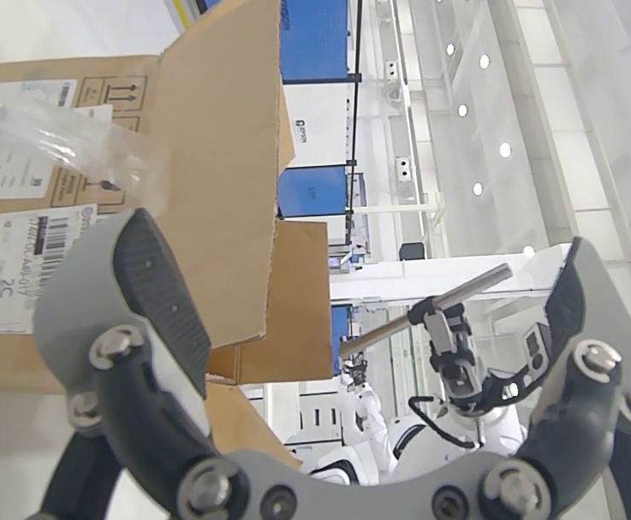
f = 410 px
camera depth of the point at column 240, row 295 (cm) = 20.5
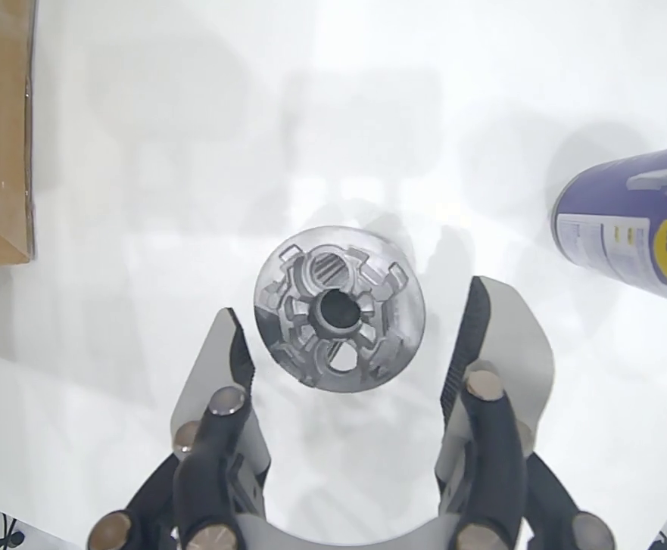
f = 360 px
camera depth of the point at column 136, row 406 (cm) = 22.4
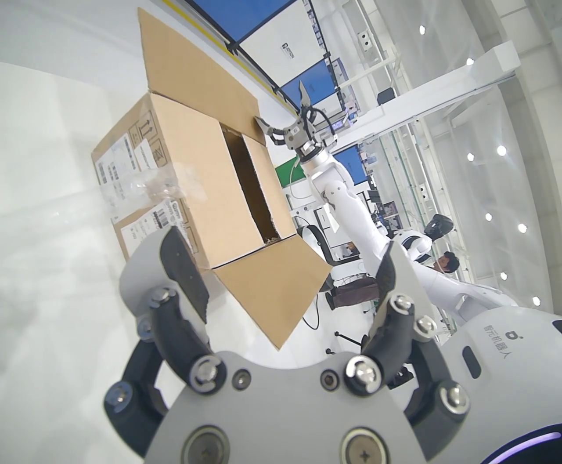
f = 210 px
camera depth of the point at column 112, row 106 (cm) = 36.0
